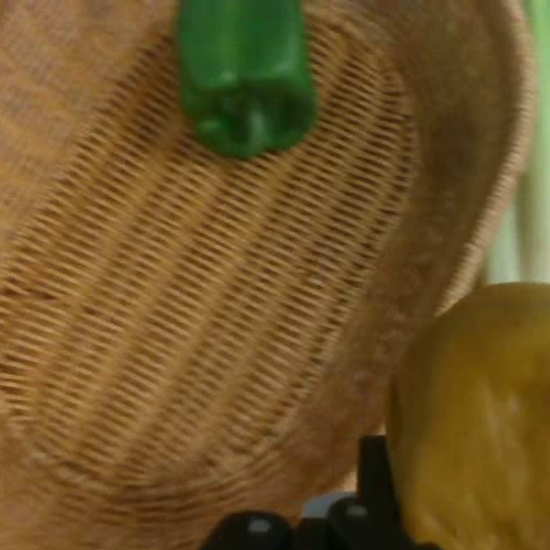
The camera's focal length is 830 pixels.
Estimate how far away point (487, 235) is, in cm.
34.6
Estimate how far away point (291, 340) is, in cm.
40.8
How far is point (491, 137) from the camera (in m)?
0.380
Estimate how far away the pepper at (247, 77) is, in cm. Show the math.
Physical size: about 5.8 cm
Endpoints: (180, 81), (311, 74)
Size in the image = sqrt((311 - 180)^2 + (81 - 74)^2) = 131 px
Distance = focal length * physical size / size in the image = 830 * 5.8 / 131 = 36.7 cm
